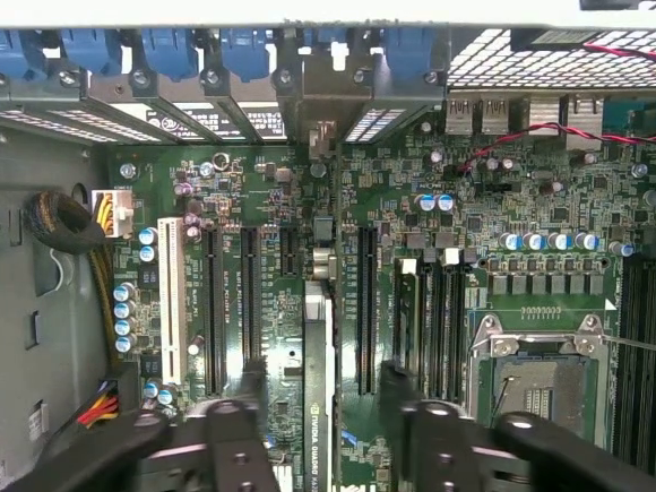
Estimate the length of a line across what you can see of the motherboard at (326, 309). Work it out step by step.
True span ≈ 27.2 cm
Endpoints: (117, 316), (622, 300)
Span in pixels = √((622 - 117)² + (316 - 300)²) = 505 px
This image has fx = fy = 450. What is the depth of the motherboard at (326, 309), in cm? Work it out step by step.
Depth = focal length × true span / span in pixels = 450 × 27.2 / 505 = 24.2 cm
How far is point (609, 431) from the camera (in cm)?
24.5
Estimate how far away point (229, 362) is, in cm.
24.0
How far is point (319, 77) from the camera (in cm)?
12.4
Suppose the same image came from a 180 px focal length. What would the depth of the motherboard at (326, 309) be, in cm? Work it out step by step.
Depth = focal length × true span / span in pixels = 180 × 27.2 / 505 = 9.7 cm
